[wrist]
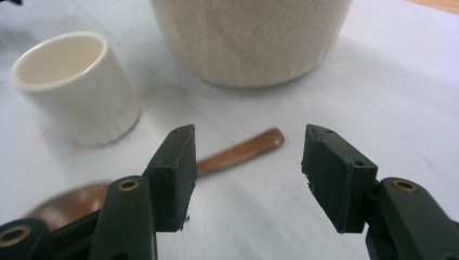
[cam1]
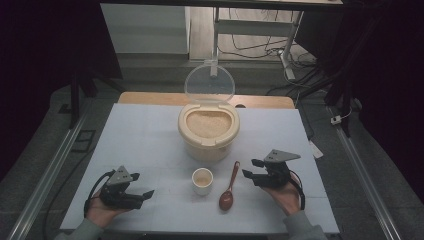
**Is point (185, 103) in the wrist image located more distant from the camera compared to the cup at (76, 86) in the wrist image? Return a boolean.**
True

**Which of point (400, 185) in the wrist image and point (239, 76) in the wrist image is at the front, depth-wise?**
Point (400, 185) in the wrist image

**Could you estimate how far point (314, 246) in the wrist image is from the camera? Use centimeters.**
13.8cm

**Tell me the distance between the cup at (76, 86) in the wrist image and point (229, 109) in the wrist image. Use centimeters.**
11.5cm

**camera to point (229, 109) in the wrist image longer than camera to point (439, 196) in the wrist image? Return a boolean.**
True

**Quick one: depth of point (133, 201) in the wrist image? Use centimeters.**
6.1cm

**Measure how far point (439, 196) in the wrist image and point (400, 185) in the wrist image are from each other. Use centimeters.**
12.2cm

